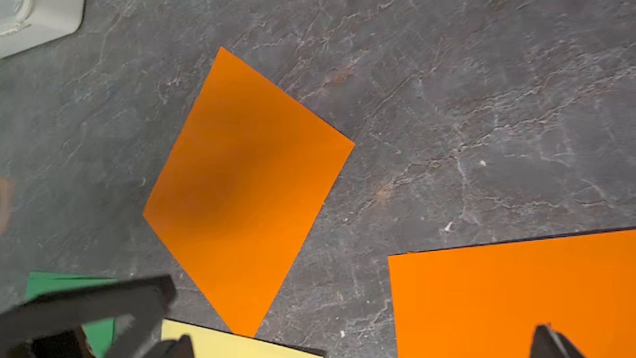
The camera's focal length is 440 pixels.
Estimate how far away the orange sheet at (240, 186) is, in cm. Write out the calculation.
Physical span ≈ 18.8 cm
Edges: (192, 279), (288, 96)
Span in the image = √((288 - 192)² + (279 - 96)²) = 207 px
Distance from the camera = focal length × physical span / span in the image = 440 × 18.8 / 207 = 40.0 cm
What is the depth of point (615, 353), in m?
0.248
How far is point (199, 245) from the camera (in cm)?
42.6
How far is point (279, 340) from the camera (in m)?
0.363
